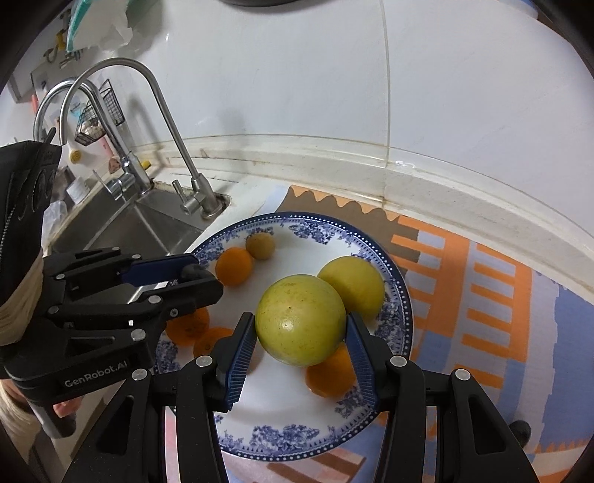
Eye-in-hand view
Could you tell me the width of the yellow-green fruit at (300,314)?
About 0.045 meters

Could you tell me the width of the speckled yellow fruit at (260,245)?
About 0.027 meters

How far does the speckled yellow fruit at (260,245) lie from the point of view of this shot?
About 0.203 meters

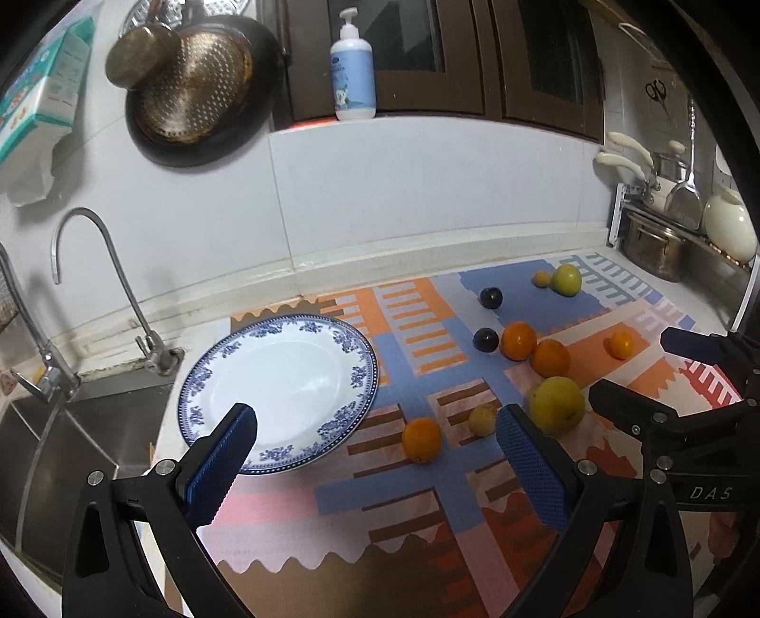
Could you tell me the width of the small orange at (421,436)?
About 0.030 meters

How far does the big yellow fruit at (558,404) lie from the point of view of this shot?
About 0.189 meters

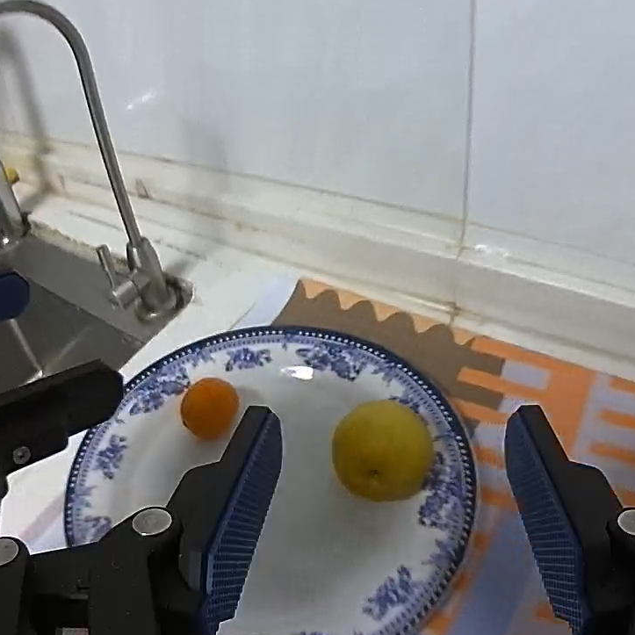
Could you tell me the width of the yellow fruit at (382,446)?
About 0.048 meters

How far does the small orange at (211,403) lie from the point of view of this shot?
About 0.280 meters

